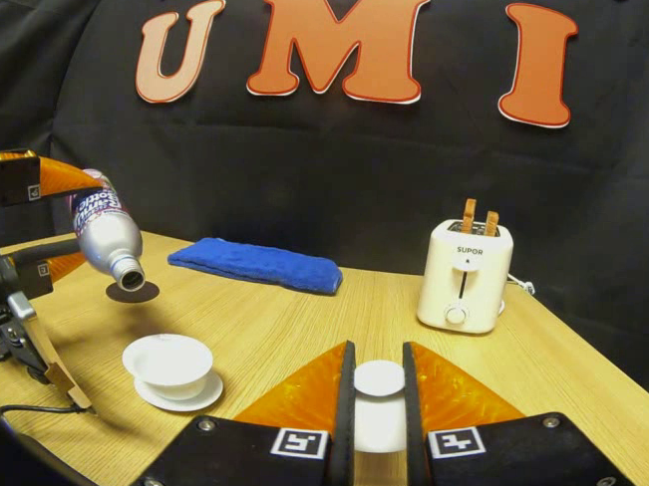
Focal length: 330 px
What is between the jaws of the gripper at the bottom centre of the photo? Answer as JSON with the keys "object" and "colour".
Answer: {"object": "cylindrical object with a round top", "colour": "white"}
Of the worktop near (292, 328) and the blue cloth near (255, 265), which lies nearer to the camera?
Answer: worktop
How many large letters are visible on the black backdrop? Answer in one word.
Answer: Three
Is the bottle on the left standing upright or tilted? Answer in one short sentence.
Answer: The bottle is tilted, with its neck pointing downward.
